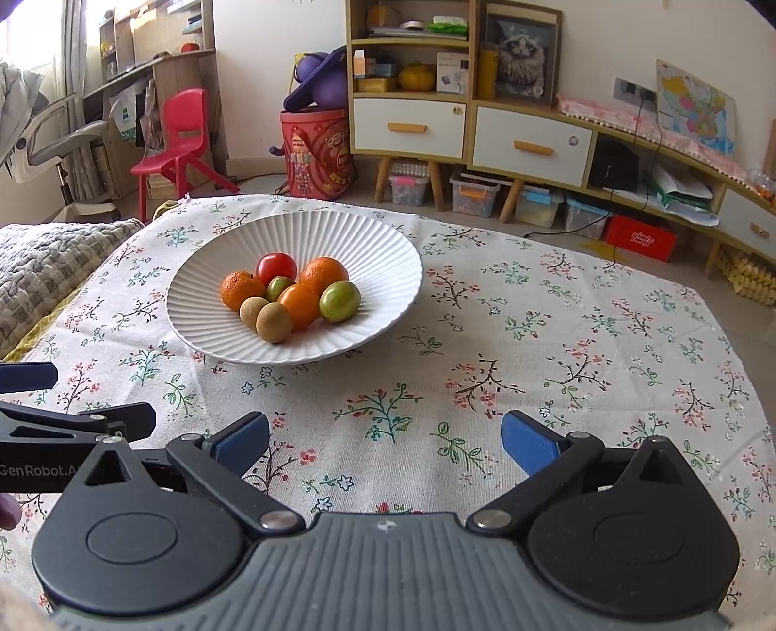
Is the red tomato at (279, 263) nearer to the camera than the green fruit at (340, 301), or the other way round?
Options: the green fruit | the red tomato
the green fruit
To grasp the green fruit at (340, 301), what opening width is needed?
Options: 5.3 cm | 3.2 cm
3.2 cm
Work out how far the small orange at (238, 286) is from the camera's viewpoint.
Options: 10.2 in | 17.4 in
10.2 in
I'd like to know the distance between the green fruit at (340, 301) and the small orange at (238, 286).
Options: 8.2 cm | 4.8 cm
8.2 cm
